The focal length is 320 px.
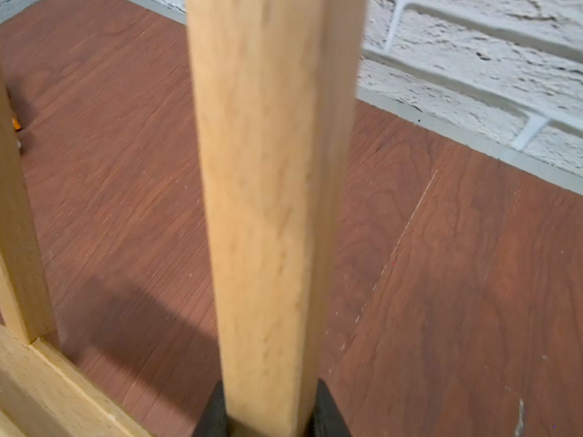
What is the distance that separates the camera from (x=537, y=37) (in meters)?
0.25

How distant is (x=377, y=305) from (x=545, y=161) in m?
0.22

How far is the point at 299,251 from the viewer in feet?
0.16

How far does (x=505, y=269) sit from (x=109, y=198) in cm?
30.9

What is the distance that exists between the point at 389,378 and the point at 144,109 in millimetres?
305

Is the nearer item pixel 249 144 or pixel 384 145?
pixel 249 144

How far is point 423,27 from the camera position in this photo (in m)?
0.28

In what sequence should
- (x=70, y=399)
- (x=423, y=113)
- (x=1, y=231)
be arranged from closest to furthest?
(x=1, y=231) < (x=70, y=399) < (x=423, y=113)

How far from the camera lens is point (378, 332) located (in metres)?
0.21

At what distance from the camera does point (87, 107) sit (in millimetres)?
315

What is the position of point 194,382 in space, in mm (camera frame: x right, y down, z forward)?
(-60, 94, 196)

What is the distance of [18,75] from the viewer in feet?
1.11

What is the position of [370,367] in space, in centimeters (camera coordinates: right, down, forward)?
(4.8, 8.6, 20.3)

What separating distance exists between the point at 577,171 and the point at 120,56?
0.47 metres

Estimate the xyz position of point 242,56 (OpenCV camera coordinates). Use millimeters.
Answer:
(-6, -19, 40)

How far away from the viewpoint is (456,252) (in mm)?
241

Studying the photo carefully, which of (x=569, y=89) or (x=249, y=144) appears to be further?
(x=569, y=89)

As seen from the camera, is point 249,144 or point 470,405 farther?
point 470,405

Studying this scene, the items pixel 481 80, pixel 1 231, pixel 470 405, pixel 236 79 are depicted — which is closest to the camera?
pixel 236 79

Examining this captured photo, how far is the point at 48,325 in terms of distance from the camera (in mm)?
173

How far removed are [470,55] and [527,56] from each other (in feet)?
0.13

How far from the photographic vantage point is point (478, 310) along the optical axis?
22.1 cm

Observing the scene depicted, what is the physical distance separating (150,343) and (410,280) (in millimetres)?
181
